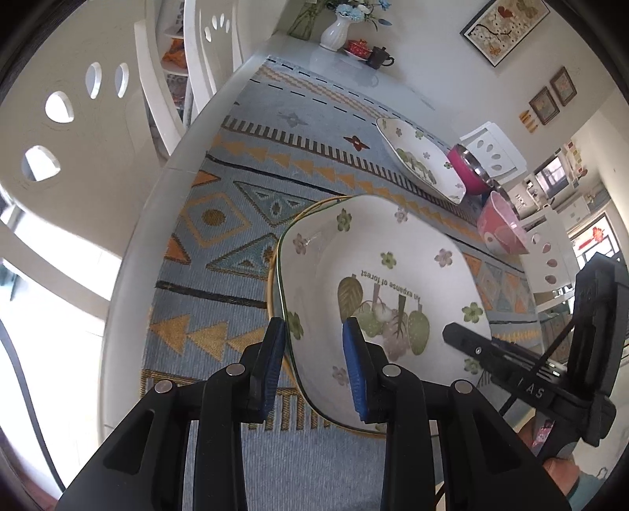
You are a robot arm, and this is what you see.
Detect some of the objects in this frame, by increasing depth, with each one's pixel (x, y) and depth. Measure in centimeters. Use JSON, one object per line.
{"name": "patterned blue table runner", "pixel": [295, 138], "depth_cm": 26.6}
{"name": "pink bowl", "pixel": [501, 230], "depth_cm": 31.7}
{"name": "pink bowl", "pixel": [474, 185], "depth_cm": 37.9}
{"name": "white chair", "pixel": [503, 162], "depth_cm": 74.5}

